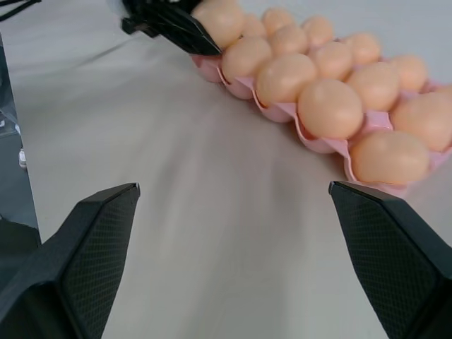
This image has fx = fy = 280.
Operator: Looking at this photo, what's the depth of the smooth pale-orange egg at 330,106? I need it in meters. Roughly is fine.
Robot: Approx. 0.18 m
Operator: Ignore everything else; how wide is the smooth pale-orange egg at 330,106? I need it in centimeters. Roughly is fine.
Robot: Approx. 4 cm
